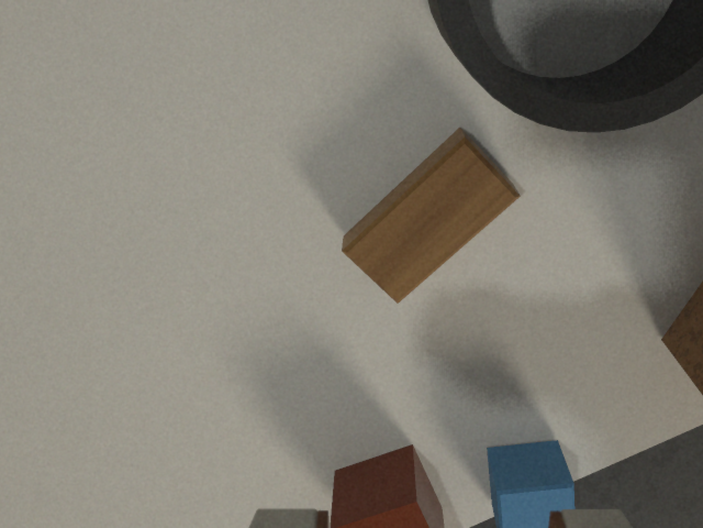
- What is the distance between the camera and pixel (x=291, y=389) in m?
- 0.299 metres
- If I'm looking through this camera, how far away is pixel (x=253, y=65) in m?
- 0.252 metres
- Give the depth of pixel (x=546, y=131) relative to the camera. Report lengths in m.
- 0.257 metres
- Give me the range from the camera to the block at pixel (x=428, y=216). Report lengths in m.
- 0.251 metres
- What's the camera's distance to the cube at pixel (x=386, y=494) in m?
- 0.286 metres
- Can you tell if pixel (x=548, y=298) is more than 0.36 metres away from the camera?
- No
